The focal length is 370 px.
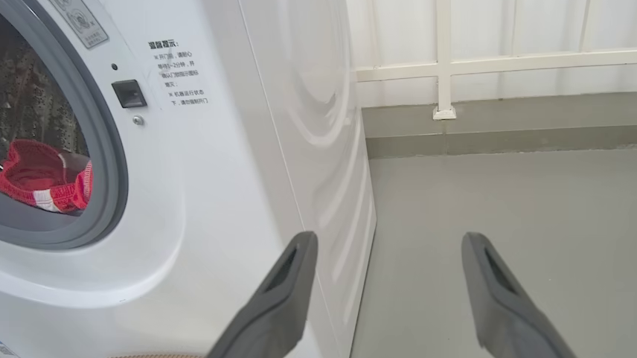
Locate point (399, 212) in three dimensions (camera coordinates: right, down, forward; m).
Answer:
(0.187, 0.079, 0.834)

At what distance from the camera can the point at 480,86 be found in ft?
3.575

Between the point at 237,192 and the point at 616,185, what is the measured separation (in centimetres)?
85.1

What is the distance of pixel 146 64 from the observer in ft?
0.911

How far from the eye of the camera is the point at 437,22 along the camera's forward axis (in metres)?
0.911

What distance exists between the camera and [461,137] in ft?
3.148

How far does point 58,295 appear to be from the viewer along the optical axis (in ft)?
1.642

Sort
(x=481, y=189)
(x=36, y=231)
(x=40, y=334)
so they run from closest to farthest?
1. (x=36, y=231)
2. (x=40, y=334)
3. (x=481, y=189)

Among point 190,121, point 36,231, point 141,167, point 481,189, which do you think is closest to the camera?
point 190,121

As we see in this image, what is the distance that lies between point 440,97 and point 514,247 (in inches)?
19.54

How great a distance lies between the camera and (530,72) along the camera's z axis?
3.389 feet

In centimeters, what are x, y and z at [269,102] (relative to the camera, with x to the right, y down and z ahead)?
(-4.2, -6.6, 32.7)

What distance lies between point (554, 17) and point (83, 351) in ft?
4.045

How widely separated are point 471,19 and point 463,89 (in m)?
0.215

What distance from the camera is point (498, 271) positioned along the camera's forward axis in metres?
0.082

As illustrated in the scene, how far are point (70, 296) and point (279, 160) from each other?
1.152 feet

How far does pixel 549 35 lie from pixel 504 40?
4.85 inches

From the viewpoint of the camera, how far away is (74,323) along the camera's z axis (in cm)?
51.5

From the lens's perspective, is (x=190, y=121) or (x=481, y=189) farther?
(x=481, y=189)

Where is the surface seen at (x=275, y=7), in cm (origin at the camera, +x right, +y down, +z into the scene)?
(-3.9, -15.7, 34.4)

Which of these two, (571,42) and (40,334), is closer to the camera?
(40,334)

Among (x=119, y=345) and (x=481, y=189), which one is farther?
(x=481, y=189)

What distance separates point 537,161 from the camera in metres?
0.876
